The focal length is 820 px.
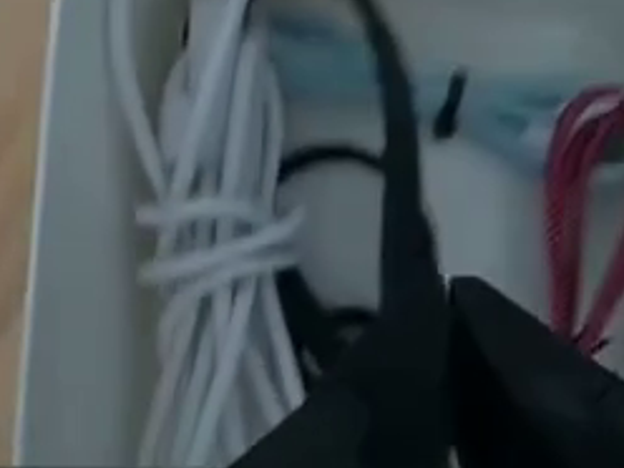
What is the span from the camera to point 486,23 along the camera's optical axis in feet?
0.694

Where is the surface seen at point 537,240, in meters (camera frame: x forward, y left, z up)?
(0.216, -0.061, -0.002)

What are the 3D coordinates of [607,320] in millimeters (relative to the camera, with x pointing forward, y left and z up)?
(214, -80, -23)

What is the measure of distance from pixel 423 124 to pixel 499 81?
2.3cm

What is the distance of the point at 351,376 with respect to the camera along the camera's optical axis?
7.6 cm

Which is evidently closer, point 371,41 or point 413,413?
point 413,413

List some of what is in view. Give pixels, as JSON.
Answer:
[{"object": "black cable", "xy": [398, 127]}, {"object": "white cable", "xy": [215, 200]}, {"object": "grey-blue cable", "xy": [328, 49]}, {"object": "dark red cable", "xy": [605, 200]}]

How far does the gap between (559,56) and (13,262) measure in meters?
0.160

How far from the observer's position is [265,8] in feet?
0.673

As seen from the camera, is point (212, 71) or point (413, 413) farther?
point (212, 71)

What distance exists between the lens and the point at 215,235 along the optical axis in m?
0.192

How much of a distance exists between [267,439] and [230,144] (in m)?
0.130

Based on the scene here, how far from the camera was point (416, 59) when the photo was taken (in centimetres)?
21.5

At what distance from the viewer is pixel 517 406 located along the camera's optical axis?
0.074m

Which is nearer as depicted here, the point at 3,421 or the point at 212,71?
the point at 212,71

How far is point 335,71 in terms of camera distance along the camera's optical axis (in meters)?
0.212

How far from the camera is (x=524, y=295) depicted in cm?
21.8
